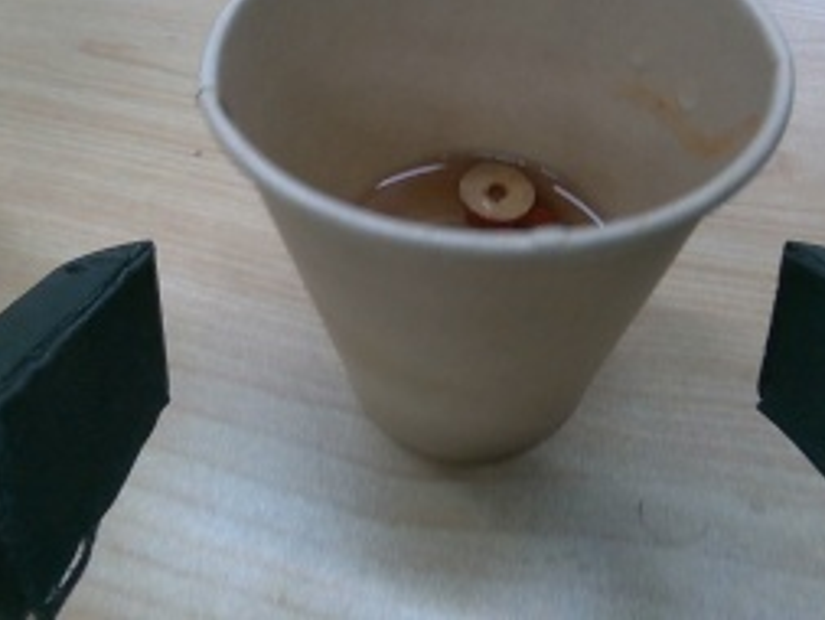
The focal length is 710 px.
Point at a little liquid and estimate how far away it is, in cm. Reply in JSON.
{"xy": [467, 190], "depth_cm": 15.9}
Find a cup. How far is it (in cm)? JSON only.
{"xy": [494, 24], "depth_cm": 14.0}
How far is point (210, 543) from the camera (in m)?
0.134
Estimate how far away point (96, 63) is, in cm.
22.5
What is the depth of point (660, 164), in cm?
13.1
